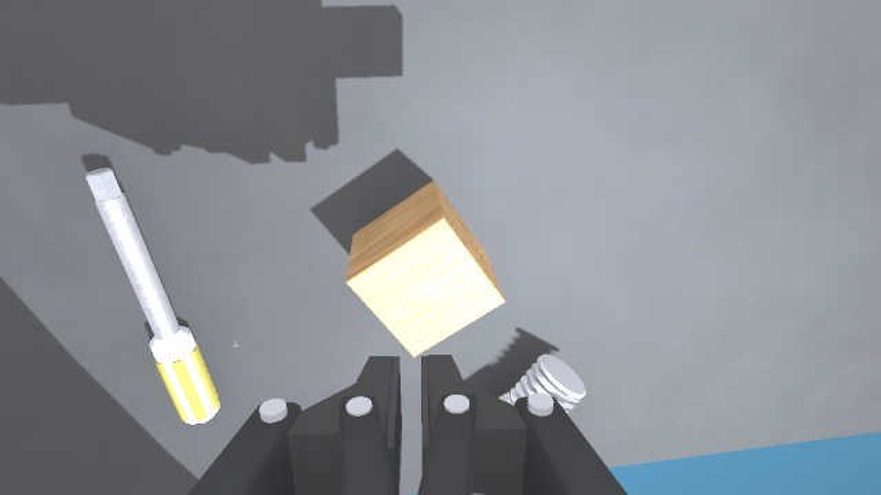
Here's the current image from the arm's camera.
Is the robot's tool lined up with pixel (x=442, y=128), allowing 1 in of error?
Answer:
No.
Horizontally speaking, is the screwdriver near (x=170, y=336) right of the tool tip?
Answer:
No.
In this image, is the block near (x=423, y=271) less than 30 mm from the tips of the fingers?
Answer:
No.
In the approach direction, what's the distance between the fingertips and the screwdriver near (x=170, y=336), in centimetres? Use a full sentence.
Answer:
The axial distance from the jaws to the screwdriver near (x=170, y=336) is 9 cm.
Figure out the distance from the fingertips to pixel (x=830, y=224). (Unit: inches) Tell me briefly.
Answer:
Straight-line range from the fingertips to pixel (x=830, y=224): 9 in.
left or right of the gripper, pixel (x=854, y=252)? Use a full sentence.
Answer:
To grasp pixel (x=854, y=252), the jaws have to slide right.
